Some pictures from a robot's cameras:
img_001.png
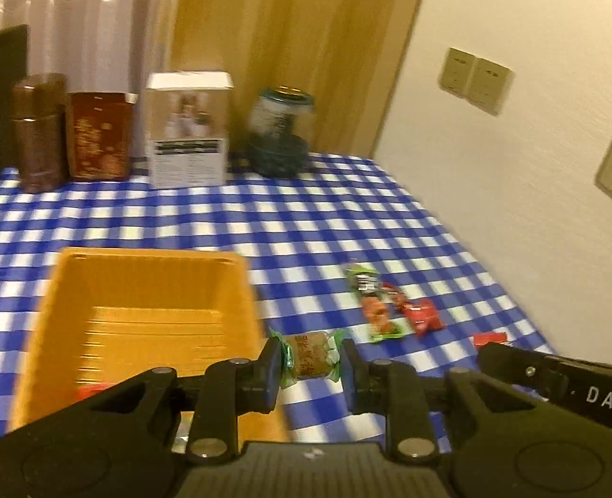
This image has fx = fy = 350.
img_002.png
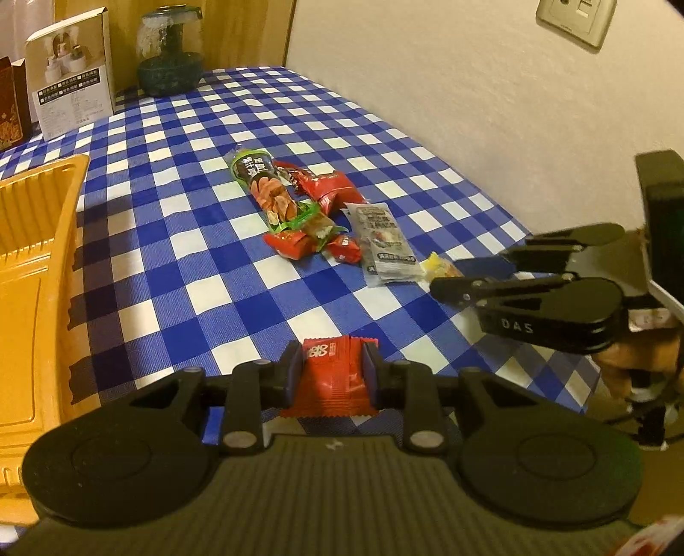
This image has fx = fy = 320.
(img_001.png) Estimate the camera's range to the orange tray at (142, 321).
Roughly 355 mm
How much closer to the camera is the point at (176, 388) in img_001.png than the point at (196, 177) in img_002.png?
208 mm
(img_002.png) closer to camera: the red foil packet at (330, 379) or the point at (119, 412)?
The point at (119, 412)
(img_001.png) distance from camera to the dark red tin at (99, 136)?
Roughly 499 mm
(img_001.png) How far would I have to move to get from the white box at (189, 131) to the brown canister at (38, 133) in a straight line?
Roughly 269 mm
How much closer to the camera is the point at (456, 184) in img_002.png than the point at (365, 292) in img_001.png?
64 mm
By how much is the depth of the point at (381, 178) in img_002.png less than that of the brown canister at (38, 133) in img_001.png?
85 mm
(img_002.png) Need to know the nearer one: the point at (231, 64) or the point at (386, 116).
The point at (386, 116)
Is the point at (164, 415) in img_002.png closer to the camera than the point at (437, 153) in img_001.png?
Yes
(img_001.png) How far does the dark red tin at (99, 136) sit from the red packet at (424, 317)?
Roughly 568 mm
